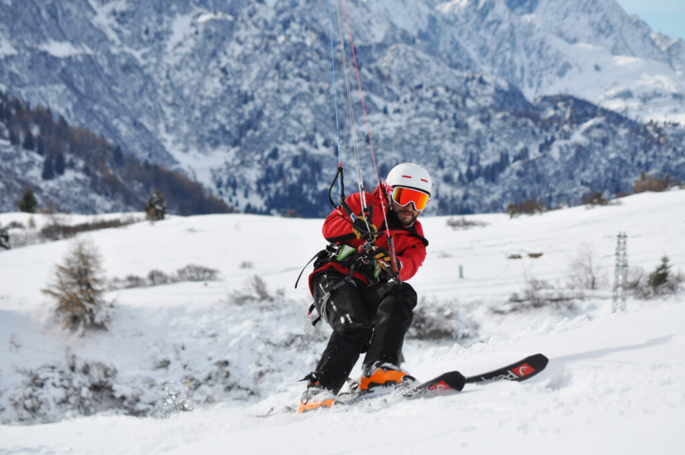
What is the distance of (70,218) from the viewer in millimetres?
59438

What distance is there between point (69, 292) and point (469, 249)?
2412 centimetres

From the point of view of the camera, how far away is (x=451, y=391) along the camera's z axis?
3.47 metres

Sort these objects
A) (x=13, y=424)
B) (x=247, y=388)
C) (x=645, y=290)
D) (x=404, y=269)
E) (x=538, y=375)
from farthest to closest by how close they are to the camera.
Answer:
(x=645, y=290) → (x=247, y=388) → (x=13, y=424) → (x=404, y=269) → (x=538, y=375)

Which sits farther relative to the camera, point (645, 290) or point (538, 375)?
point (645, 290)

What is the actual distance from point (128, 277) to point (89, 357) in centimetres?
1009

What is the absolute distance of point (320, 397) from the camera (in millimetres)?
3705

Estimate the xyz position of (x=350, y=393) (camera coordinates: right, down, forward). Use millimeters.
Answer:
(65, 1400, 3926)

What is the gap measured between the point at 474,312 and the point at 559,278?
6362 mm

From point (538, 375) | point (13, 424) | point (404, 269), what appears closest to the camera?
point (538, 375)

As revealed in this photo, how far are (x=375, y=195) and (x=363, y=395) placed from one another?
2071 mm

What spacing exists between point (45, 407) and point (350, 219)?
16217mm

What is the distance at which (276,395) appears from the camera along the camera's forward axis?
5469mm

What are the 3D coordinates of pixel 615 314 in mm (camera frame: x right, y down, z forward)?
(3317, 1062, 5672)

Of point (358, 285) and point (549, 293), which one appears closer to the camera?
point (358, 285)

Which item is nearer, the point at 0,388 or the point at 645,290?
the point at 0,388

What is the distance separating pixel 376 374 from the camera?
3.85m

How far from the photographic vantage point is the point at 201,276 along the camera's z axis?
28.8 m

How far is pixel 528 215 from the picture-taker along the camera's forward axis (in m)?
45.0

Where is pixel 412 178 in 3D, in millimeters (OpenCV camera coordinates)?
(719, -506, 4793)

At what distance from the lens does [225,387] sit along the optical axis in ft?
58.6

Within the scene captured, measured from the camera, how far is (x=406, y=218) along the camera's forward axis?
488 centimetres

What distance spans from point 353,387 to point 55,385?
16.9 metres
